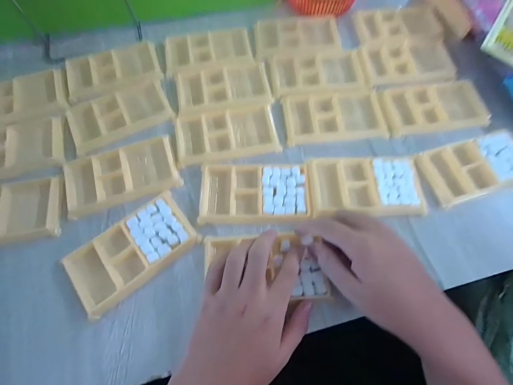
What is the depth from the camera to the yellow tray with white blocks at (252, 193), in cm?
31.3
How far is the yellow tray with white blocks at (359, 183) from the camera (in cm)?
31.1
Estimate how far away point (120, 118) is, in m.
0.35
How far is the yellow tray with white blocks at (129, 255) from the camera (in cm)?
28.6
